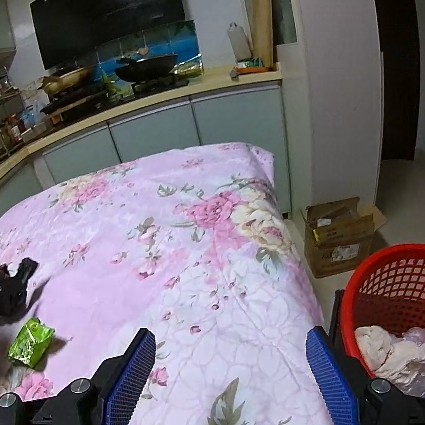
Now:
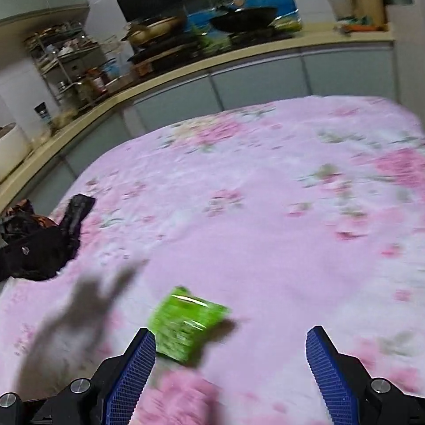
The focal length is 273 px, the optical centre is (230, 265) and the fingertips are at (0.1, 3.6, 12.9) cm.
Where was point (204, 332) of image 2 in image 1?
[43, 346]
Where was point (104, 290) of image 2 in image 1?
out of view
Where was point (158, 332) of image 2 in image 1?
[18, 347]
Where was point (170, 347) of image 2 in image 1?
[24, 357]
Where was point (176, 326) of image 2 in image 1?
[27, 342]
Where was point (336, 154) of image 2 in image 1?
[162, 207]
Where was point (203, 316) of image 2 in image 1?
[42, 336]
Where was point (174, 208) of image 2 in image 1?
[46, 261]
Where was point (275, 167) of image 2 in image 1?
[115, 223]
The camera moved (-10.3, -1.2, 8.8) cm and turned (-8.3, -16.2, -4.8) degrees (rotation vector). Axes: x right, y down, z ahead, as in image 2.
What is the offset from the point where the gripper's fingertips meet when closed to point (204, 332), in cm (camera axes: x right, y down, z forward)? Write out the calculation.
Same point in image 1: (43, 346)
Lens distortion: too large to triangulate
Depth by eye ~ 17.3 cm
Right of the camera = (x - centre x) * depth / focal length = (204 - 230) * 17.3 / 273 = -1.6 cm
Down from the camera = (y - centre y) * depth / focal length = (332 - 265) * 17.3 / 273 = 4.2 cm
From the fingertips = (right, down, depth) - fingertips = (-1.6, 4.2, 17.3) - (0.1, 3.6, 12.9) = (-1.7, 0.6, 4.4) cm
If I closed now, would that point be between the fingertips? no
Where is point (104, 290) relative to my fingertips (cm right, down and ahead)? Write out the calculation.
Same point in image 1: out of view, so can't triangulate
Depth by eye ~ 25.5 cm
Right of the camera ~ -12.9 cm
Down from the camera ~ 2.5 cm
From the fingertips = (right, down, depth) - fingertips = (-12.9, 2.5, 25.5) - (0.1, 3.6, 12.9) = (-13.0, -1.1, 12.6) cm
If I closed now, would that point be between the fingertips? no
